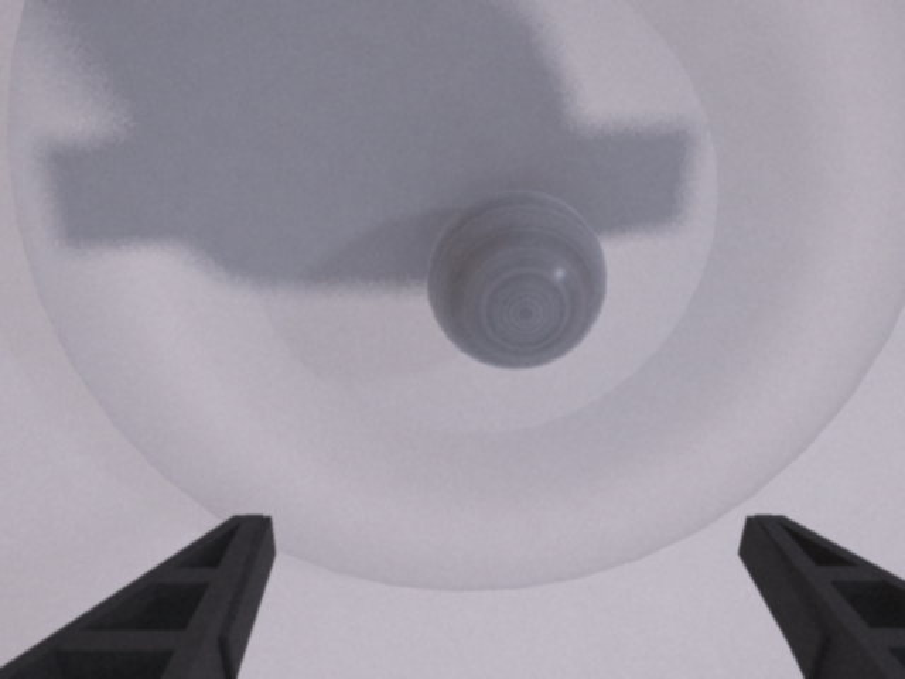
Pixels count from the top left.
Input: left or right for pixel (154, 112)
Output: To center on pixel (154, 112), the arm must translate left.
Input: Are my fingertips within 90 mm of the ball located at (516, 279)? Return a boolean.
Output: true
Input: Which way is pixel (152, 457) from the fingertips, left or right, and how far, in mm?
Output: The sideways correction needed to align the end effector with pixel (152, 457) is 90 mm left.
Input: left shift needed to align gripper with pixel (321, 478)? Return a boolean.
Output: true
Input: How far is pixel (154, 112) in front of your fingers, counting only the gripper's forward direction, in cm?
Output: Only counting the approach direction, pixel (154, 112) is forward of the fingertip plane by 8.9 cm.
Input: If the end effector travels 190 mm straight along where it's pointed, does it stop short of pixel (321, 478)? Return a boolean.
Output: false
